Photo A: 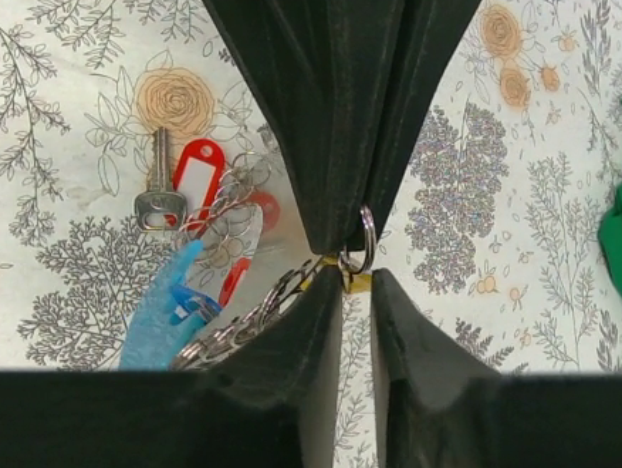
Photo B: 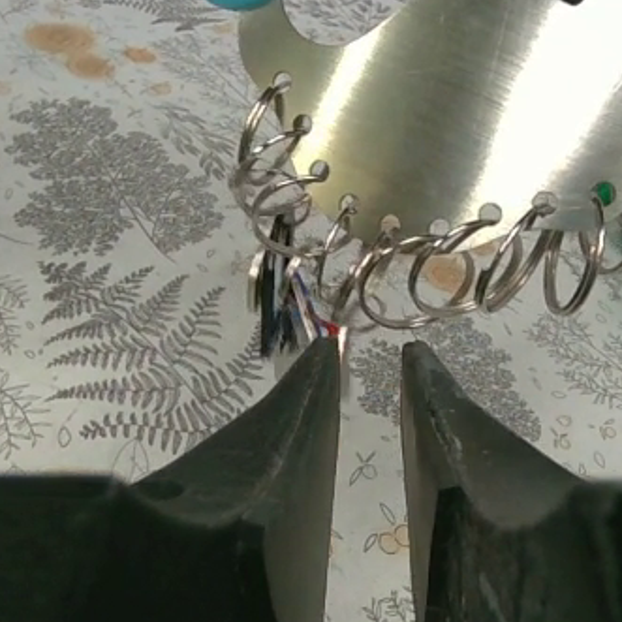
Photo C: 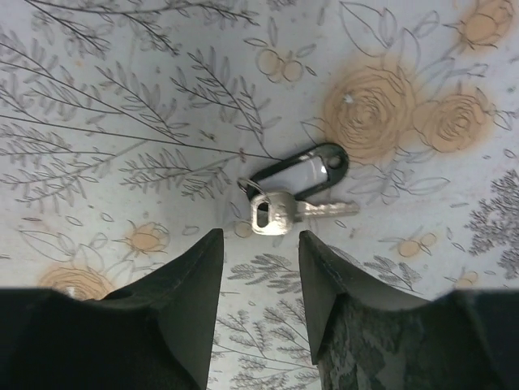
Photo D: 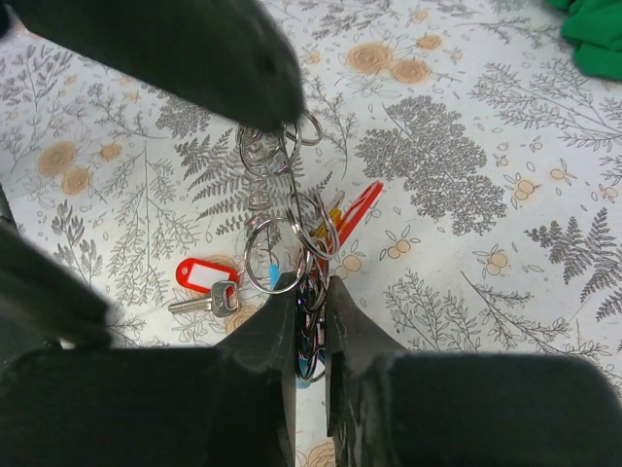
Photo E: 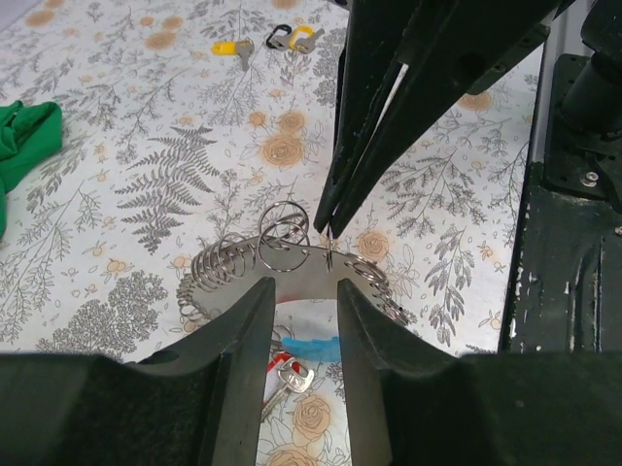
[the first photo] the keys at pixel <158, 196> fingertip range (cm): 15.6
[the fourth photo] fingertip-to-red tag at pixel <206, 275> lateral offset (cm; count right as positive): -7.5
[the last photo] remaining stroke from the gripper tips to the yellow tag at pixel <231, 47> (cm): 41.4
